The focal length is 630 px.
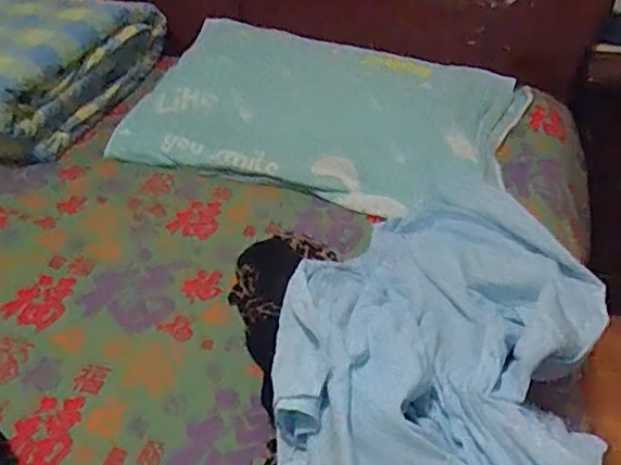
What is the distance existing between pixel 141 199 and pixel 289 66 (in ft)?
1.40

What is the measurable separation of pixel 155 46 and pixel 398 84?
619 millimetres

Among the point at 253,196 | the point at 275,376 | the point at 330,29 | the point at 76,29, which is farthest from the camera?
the point at 330,29

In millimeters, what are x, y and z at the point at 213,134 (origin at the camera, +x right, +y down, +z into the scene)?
(-187, -189, 1207)

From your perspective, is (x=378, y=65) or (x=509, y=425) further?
(x=378, y=65)

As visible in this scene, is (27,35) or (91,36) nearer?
(27,35)

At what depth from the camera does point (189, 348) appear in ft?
2.78

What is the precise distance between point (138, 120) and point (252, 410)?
0.72 m

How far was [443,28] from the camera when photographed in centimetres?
164.6

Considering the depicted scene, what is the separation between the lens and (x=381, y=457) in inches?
23.68

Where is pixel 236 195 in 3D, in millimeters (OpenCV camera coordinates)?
(-133, -67, 1116)

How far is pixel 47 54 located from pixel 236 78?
0.36 metres

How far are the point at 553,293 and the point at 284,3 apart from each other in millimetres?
1218

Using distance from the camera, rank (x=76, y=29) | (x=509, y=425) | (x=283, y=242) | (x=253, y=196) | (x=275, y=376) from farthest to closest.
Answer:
1. (x=76, y=29)
2. (x=253, y=196)
3. (x=283, y=242)
4. (x=275, y=376)
5. (x=509, y=425)

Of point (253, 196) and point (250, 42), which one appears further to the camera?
point (250, 42)

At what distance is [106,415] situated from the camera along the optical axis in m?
0.76

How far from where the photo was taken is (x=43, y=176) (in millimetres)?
1230

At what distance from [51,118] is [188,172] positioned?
1.035 feet

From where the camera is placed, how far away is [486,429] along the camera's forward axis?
623mm

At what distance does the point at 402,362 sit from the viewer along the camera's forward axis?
0.68 meters

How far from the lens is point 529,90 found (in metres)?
1.31

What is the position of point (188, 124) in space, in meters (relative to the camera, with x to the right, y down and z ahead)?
(-0.240, -0.212, 1.230)

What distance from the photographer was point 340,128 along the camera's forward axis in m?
1.17
